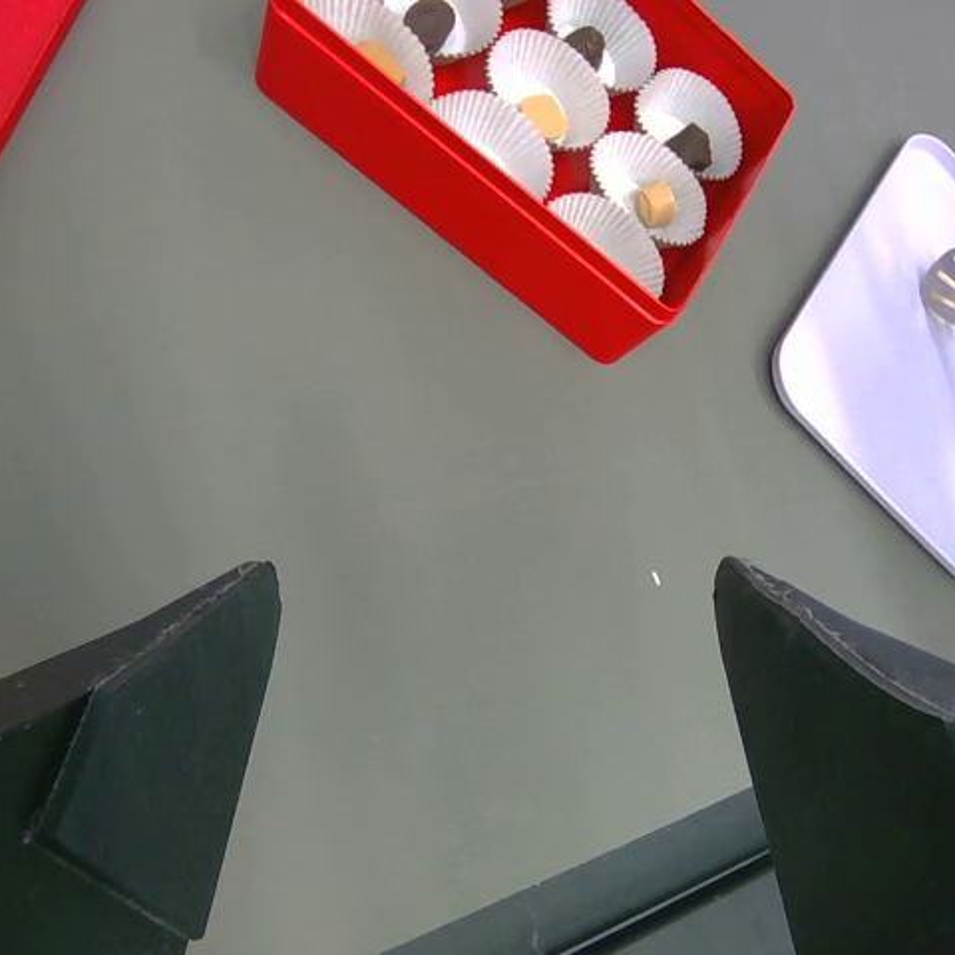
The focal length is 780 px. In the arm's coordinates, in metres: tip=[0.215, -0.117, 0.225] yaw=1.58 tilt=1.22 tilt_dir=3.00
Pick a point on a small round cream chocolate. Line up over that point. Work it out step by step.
Small round cream chocolate: pixel (540, 108)
Going straight down, the gripper lands at: (310, 662)
Gap right in the image ~ 0.103 m
Gap up in the image ~ 0.312 m
Image right, in the arm's axes = (cos(yaw), sin(yaw)) = (cos(1.58), sin(1.58)) = (-0.009, 1.000)
Image up, in the arm's axes = (-sin(yaw), cos(yaw)) = (-1.000, -0.009)
Move = gap right * image right + gap up * image up = 0.103 * (-0.009, 1.000) + 0.312 * (-1.000, -0.009) = (-0.313, 0.100) m
Target = tip + move = (0.215, -0.117) + (-0.313, 0.100) = (-0.098, -0.017) m
Distance to move = sqrt((-0.313)**2 + 0.100**2) = 0.329 m
Lined up to begin with (within 0.02 m)? 0.329 >= 0.02, so no
